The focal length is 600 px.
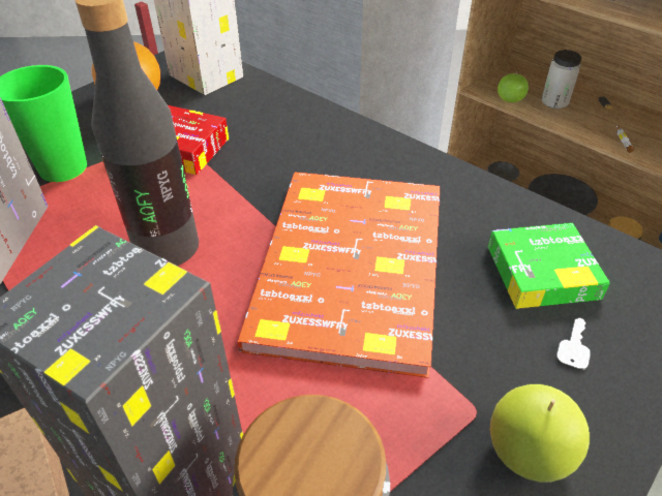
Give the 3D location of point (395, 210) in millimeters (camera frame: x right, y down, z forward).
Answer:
(62, -36, 569)

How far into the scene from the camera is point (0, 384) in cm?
45.2

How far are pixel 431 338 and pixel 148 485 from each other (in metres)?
0.257

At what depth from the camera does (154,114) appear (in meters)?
0.443

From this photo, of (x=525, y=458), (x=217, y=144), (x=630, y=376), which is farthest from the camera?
(x=217, y=144)

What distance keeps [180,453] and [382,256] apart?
287mm

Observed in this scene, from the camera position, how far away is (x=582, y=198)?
1611 millimetres

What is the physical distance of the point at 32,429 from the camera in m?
0.384

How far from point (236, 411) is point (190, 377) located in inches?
2.47

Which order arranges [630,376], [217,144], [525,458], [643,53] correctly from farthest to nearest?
[643,53], [217,144], [630,376], [525,458]

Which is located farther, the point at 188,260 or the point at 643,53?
the point at 643,53

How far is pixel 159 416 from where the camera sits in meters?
0.249

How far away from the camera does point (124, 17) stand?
402 millimetres

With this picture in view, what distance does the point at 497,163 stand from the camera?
1.714m

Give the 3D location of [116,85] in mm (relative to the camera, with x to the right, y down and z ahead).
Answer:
(-152, -115, 422)

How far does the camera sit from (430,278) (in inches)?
19.92

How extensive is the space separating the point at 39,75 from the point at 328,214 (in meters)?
0.325

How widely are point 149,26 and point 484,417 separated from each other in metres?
2.673

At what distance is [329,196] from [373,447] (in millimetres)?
358

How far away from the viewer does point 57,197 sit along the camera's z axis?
0.608 m

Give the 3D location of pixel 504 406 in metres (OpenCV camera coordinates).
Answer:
(0.113, 0.103, 0.387)

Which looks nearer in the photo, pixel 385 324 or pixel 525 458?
pixel 525 458
